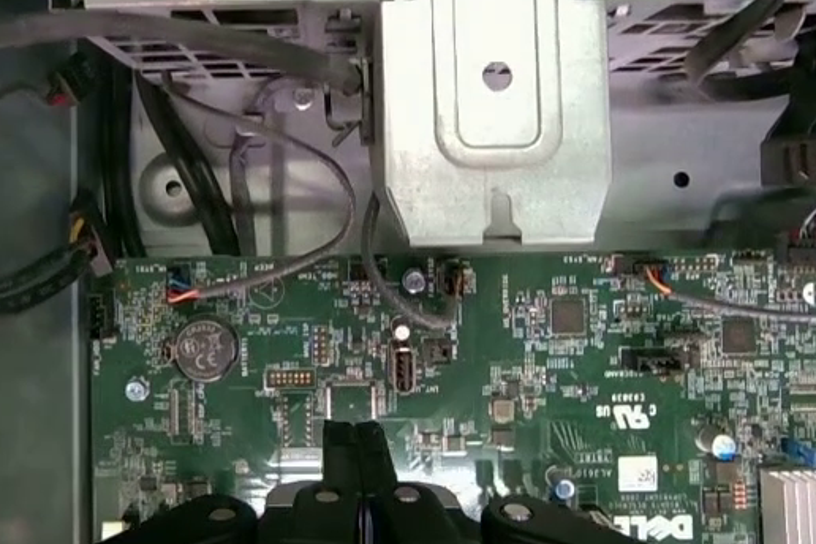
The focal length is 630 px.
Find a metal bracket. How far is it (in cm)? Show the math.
Pixel: (510, 120)
Edges: (380, 47), (605, 38)
Size in the image = √((605 - 380)² + (47 - 38)²) = 225 px
Physical size ≈ 4.8 cm
Depth = focal length · physical size / size in the image = 630 · 4.8 / 225 = 13.4 cm
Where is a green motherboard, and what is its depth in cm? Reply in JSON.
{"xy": [576, 389], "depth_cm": 21.0}
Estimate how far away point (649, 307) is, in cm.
21.1
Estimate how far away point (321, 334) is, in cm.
21.2
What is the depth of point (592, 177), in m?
0.13
